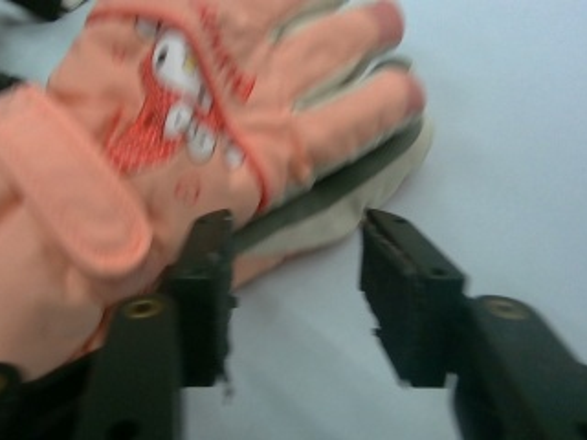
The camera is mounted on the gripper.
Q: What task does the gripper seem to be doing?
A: Reaching for a glove
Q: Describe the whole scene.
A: A peach-coloured glove with a red and white cartoon character on its back lies on a plain, pale surface. It has a wide wrist strap and some grey and off-white material along the fingers. Two dark gripper jaws are open in the foreground, with one jaw overlapping the glove.
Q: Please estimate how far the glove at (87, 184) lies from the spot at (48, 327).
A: about 3.5 centimeters
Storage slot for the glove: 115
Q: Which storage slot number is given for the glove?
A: 115
